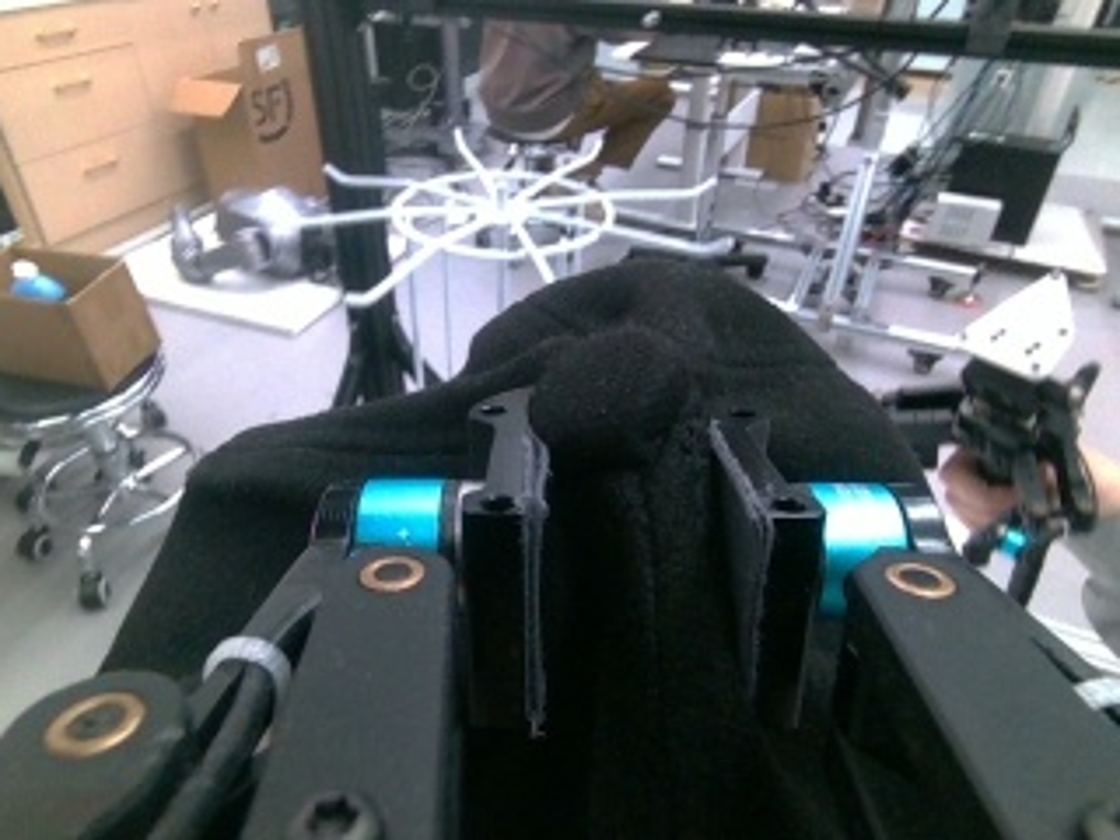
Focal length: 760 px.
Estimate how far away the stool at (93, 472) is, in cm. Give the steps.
True size ≈ 37.2 cm
Edge pixels: (16, 497), (186, 444)
Size in pixels = √((186 − 16)² + (497 − 444)²) = 178 px
Distance = focal length × true size / size in pixels = 760 × 37.2 / 178 = 158.8 cm
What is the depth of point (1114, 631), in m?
0.514
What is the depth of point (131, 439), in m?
1.636
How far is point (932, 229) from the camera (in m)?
2.719
